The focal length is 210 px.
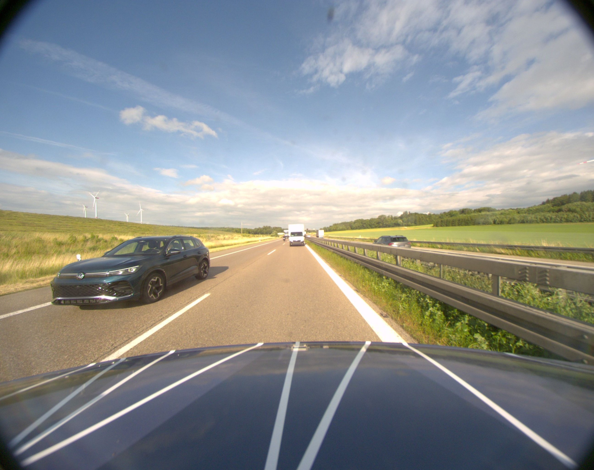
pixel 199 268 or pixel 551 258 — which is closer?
pixel 199 268

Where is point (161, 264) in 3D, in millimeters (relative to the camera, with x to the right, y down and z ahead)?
(-3539, 710, 5407)

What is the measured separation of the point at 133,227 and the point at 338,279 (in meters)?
76.2

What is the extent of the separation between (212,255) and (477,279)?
2020 cm

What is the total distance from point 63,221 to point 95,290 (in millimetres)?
64088

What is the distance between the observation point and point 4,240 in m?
20.6

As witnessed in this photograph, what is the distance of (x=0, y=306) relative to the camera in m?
5.81

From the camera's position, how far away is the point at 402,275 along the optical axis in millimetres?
4910

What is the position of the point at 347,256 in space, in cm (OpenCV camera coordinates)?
(220, 87, 925)

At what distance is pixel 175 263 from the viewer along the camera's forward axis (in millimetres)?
5879

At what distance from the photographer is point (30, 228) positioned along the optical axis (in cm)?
3363

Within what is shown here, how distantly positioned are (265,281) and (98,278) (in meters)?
4.49

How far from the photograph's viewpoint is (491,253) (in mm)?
16939

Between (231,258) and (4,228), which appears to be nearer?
(231,258)

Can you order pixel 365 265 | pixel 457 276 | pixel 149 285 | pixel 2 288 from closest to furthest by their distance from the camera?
pixel 457 276
pixel 149 285
pixel 365 265
pixel 2 288

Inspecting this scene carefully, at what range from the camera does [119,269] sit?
4.58m

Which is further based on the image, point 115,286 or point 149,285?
point 149,285

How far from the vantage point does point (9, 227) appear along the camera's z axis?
31.5 meters

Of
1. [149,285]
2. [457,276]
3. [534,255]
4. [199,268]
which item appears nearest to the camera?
[457,276]

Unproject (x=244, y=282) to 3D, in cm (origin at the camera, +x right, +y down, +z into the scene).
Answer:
(-191, 162, 748)

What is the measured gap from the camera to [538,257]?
13.6 meters

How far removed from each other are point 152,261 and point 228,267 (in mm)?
6085

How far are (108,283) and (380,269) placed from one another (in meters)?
6.19
